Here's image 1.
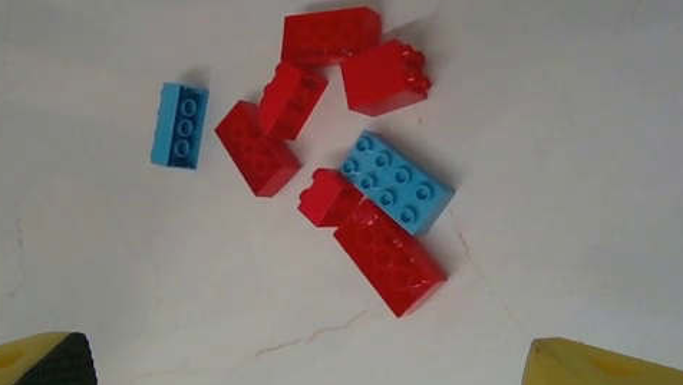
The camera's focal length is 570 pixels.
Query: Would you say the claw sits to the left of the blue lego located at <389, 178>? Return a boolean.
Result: true
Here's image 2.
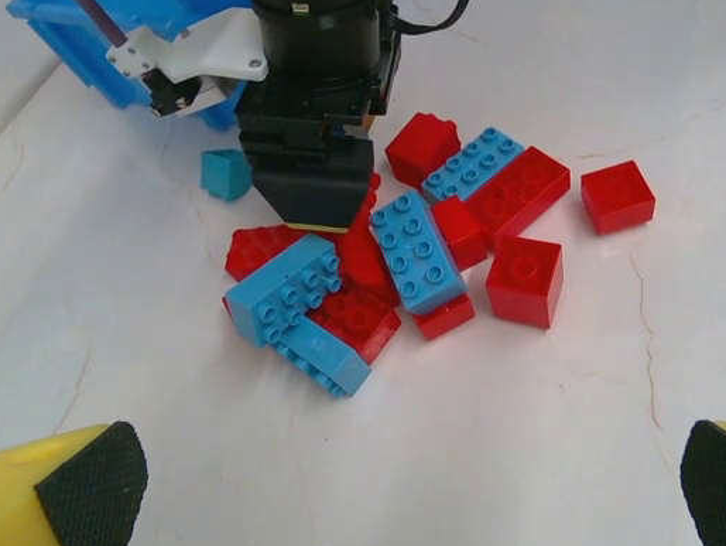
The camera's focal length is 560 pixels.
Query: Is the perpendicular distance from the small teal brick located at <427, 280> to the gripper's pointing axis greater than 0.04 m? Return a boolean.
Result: true
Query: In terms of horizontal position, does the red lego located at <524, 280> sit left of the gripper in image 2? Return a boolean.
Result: false
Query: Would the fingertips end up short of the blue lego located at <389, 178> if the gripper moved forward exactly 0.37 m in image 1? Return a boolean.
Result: false
